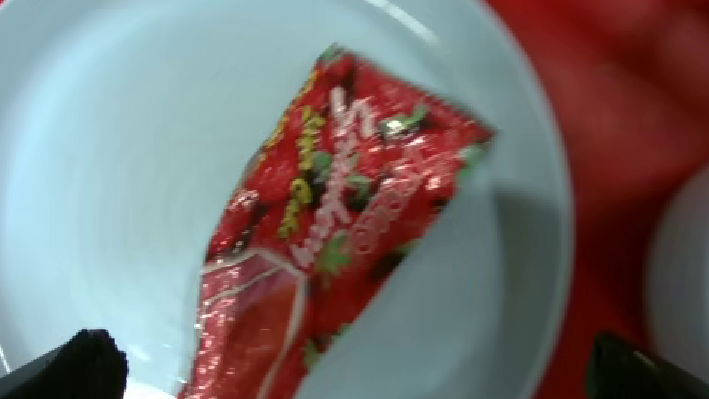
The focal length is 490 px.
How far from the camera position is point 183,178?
0.507 ft

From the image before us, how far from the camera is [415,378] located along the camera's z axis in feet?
0.477

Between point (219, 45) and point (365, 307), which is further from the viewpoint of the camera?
point (219, 45)

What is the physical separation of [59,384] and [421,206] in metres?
0.092

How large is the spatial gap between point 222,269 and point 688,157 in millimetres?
146

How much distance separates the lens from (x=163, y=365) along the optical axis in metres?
0.148

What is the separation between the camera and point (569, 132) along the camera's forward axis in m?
0.153

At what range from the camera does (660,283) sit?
13.6 centimetres

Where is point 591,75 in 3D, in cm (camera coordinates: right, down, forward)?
(7.7, -4.0, 15.5)

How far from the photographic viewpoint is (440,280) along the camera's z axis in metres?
0.149

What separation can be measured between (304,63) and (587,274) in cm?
11.0

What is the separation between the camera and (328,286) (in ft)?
0.438

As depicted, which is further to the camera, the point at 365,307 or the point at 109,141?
the point at 109,141

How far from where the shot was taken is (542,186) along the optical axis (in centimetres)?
13.4

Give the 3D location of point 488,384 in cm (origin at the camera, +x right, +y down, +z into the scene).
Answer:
(3.7, 5.1, 13.4)

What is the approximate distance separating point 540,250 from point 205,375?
97 mm

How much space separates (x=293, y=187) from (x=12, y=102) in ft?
0.310

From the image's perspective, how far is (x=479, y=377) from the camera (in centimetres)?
13.7

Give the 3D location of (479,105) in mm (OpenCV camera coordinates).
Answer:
(37, -28, 143)

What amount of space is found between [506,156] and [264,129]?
0.075 m
